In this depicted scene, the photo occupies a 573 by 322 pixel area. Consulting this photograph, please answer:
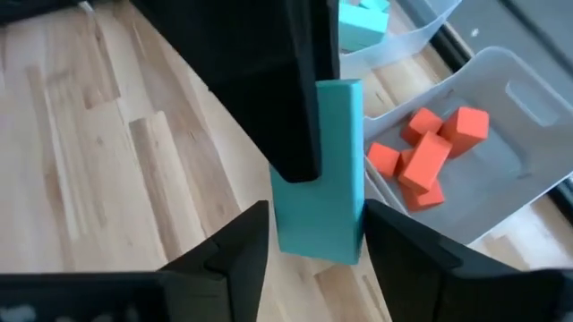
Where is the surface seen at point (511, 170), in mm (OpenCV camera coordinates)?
(255, 10, 333)

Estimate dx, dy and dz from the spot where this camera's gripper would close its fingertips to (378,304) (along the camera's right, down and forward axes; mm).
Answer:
(76, 125, 179)

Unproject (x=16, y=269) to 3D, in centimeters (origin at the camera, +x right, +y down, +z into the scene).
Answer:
(-28.2, 11.1, 29.4)

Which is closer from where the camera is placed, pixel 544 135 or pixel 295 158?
pixel 295 158

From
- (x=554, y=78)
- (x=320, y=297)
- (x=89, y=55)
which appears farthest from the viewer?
(x=554, y=78)

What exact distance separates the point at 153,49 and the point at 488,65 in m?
0.416

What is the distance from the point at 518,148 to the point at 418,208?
0.148 metres

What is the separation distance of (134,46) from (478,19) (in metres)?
1.844

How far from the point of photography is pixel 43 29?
40.8 cm

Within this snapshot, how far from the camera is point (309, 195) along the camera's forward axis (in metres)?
0.097

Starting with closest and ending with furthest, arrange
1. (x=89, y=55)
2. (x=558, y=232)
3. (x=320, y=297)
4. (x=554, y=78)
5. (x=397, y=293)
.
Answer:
(x=397, y=293)
(x=320, y=297)
(x=558, y=232)
(x=89, y=55)
(x=554, y=78)

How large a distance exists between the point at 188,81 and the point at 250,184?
165 millimetres

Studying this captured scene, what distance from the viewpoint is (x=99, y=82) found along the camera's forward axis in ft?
1.237

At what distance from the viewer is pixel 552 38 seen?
5.080 ft

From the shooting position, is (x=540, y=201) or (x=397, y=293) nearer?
(x=397, y=293)

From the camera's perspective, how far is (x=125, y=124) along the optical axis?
0.356 m

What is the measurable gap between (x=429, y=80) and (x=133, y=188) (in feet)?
1.292

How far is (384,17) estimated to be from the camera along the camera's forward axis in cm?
35.4

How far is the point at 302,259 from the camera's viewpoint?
303 mm

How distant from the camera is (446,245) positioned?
0.069 metres

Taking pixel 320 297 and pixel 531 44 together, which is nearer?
pixel 320 297

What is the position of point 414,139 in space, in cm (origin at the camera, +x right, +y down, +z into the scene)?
(14.1, -2.5, 33.3)

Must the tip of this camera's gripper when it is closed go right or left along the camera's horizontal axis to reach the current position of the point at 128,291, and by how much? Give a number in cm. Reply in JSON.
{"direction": "left", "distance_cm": 3.1}

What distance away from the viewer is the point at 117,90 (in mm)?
373

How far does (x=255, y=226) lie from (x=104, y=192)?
316mm

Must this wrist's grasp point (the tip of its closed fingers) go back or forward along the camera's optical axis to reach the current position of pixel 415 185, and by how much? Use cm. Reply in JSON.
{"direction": "forward", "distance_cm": 17.8}

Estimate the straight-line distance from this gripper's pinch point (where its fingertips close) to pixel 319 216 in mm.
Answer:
11
